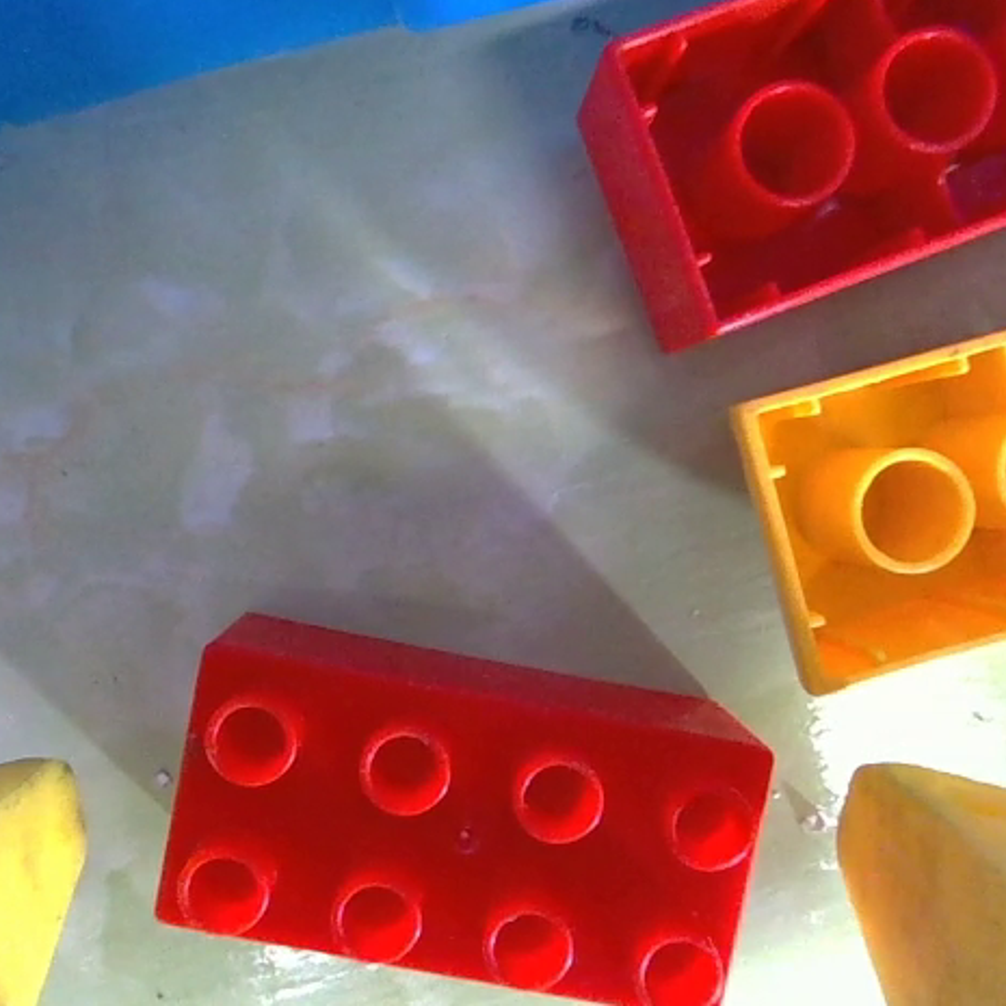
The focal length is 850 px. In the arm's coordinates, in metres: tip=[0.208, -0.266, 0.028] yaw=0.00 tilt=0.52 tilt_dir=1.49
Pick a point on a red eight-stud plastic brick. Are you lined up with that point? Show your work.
Red eight-stud plastic brick: at (466, 831)
Spot straight below the gripper: (457, 751)
Offset right in the image ≈ 0.000 m
Offset up in the image ≈ -0.005 m
Image right, in the arm's axes = (cos(yaw), sin(yaw)) = (cos(0.00), sin(0.00)) = (1.000, 0.000)
Image up, in the arm's axes = (-sin(yaw), cos(yaw)) = (0.000, 1.000)
Move = offset right · image right + offset up · image up = 0.000 · (1.000, 0.000) + (-0.005) · (0.000, 1.000) = (0.000, -0.005) m
New position = tip + move = (0.208, -0.266) + (0.000, -0.005) = (0.208, -0.271) m
Distance to move = √(0.000² + (-0.005)²) = 0.005 m
Lined up (within 0.02 m)? 0.005 < 0.02, so yes
